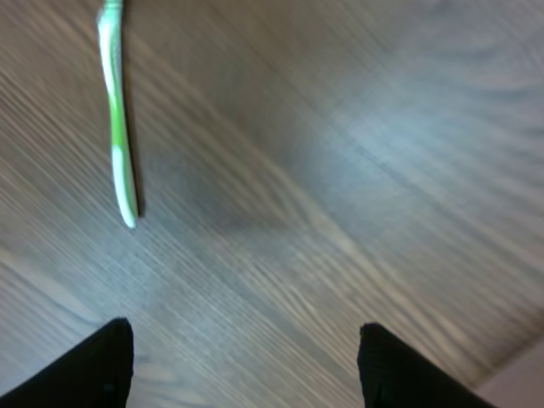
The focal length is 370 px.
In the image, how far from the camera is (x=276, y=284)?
0.782 ft

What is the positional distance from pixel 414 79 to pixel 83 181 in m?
0.200

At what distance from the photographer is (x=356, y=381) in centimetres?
25.9

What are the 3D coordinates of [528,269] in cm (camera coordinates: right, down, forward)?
(15.5, 4.0, 23.2)

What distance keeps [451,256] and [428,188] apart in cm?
4.7

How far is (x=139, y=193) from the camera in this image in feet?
0.729

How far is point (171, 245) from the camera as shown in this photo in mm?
232

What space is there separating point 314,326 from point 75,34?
22.7cm

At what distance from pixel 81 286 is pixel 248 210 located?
0.416ft

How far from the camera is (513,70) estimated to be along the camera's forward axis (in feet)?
0.656

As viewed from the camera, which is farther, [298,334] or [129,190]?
[298,334]

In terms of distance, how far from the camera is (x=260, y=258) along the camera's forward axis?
23.3 cm

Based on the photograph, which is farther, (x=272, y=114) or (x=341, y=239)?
(x=341, y=239)

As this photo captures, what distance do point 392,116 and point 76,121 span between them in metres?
0.181

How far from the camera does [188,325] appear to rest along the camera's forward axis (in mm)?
249

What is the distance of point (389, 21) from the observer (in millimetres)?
194

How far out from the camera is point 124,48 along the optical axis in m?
0.198

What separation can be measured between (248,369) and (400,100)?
0.656 feet

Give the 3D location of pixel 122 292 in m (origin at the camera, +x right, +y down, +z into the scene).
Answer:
(-0.101, 0.059, 0.243)

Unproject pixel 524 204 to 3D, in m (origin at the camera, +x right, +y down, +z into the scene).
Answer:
(0.145, 0.000, 0.221)

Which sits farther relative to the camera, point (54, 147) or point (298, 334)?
point (298, 334)
